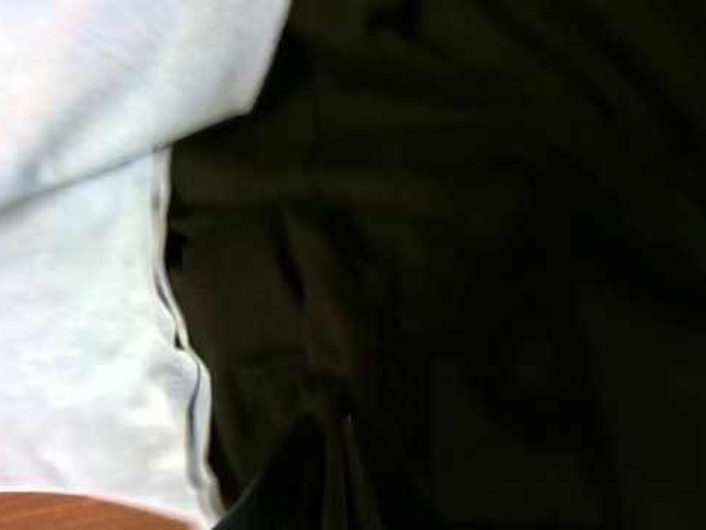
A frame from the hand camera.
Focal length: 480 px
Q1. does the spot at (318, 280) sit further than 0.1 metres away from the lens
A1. Yes.

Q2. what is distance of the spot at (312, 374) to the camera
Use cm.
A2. About 17.5 centimetres.

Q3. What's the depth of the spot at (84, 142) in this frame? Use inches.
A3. About 6.9 inches.

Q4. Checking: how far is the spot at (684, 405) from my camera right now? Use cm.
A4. About 15.4 centimetres.

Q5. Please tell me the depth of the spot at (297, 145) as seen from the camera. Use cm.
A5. About 16.7 centimetres.

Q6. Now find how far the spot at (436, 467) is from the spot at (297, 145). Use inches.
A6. About 4.9 inches.

